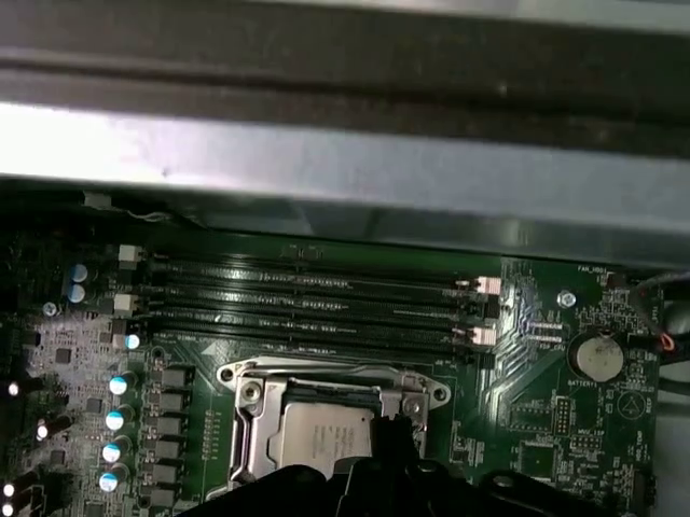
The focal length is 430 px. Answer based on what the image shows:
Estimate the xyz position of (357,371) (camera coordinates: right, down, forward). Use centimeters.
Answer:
(0.6, 4.5, 18.5)

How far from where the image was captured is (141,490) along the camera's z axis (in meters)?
0.187

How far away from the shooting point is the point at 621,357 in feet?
0.591

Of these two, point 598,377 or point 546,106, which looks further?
point 598,377

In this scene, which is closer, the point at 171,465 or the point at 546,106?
the point at 546,106

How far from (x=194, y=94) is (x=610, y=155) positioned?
1.58 inches

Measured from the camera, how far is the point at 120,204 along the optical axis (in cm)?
15.5

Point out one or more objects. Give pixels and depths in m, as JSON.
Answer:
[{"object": "cpu cover", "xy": [246, 429], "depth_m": 0.183}]

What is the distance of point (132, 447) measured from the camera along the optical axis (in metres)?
0.188

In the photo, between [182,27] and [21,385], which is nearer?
[182,27]

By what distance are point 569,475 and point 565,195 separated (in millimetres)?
191

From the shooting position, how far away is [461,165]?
0.133 ft

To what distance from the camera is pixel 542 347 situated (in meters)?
0.187

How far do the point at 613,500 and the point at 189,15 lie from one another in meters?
0.233

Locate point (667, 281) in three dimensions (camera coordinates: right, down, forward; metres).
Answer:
(0.153, 0.007, 0.199)

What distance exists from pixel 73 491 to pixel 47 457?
1.9 centimetres

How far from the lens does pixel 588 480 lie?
0.606 feet

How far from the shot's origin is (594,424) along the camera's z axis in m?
0.185
